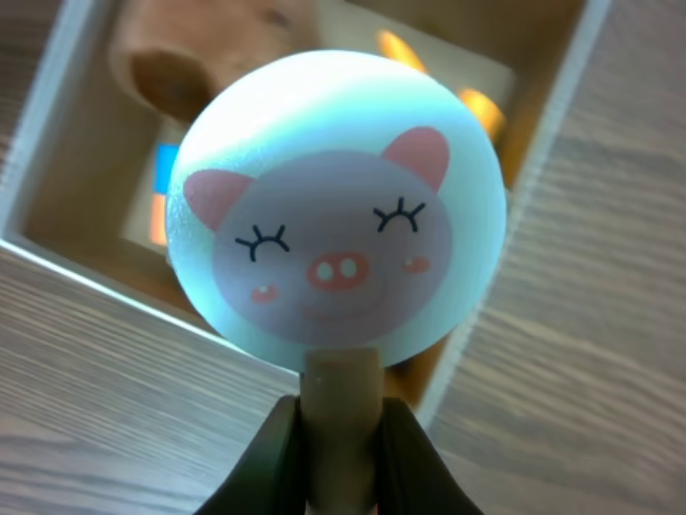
Input: If I push the brown plush from its right side, will it move toward the centre or away from the centre of the photo?
Output: Away from the centre.
Input: Is it correct to say that the pig-faced pellet drum sits farther from the camera than the brown plush?
Output: No.
Input: In standard pixel coordinates, does the pig-faced pellet drum have a larger x-coordinate than the brown plush?
Output: Yes.
Input: From the camera's own point of view, is the box near column 509, row 45 toward its right or left?
Output: Right.
Input: If the brown plush were moved to exactly where the pig-faced pellet drum is, would it look smaller in the photo?
Output: No.
Input: Suppose the robot wants the box near column 509, row 45 to leave its view as fast as possible. Should it rotate the camera right or left?
Output: Left.
